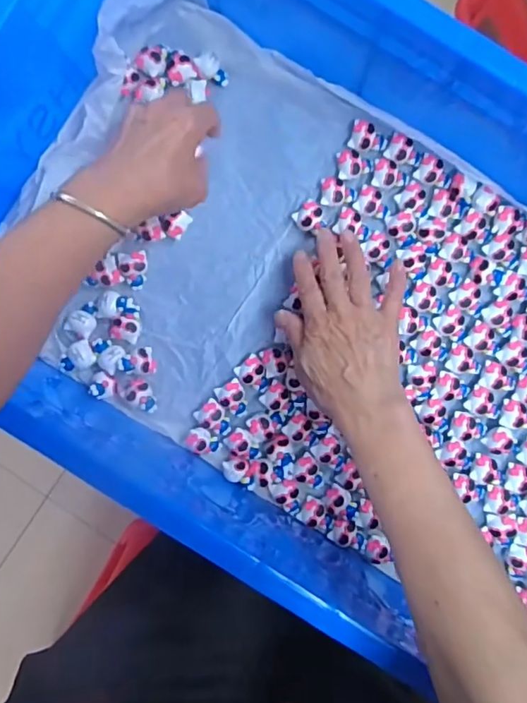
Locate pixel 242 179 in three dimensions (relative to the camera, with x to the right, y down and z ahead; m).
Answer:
(-0.020, -0.161, 0.493)

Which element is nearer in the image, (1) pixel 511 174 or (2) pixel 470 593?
(2) pixel 470 593

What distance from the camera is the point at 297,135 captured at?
0.494 m

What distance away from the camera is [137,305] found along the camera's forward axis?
49.7 centimetres

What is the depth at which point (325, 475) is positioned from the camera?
19.29 inches

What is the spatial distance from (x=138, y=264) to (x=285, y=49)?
23.7 centimetres

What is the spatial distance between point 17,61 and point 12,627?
3.271ft

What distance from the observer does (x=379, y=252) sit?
47.3cm

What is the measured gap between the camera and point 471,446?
1.613 ft

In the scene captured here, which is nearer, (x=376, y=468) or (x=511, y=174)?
(x=376, y=468)

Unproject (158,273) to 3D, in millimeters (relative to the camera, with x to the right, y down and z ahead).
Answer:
(-99, -74, 498)

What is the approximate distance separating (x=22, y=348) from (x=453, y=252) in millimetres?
364

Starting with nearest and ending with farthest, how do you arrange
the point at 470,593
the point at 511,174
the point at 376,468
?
the point at 470,593
the point at 376,468
the point at 511,174

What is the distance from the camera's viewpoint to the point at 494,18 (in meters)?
0.873

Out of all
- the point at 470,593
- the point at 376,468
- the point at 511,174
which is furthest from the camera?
the point at 511,174

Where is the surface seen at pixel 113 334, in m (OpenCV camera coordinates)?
(-0.138, -0.015, 0.487)

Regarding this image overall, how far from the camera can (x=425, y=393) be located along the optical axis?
48.0 centimetres

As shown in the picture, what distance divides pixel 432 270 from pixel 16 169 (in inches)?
14.78

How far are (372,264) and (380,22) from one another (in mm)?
191

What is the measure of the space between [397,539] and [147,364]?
266 millimetres

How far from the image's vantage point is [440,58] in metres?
0.369

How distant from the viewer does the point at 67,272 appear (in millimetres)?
344
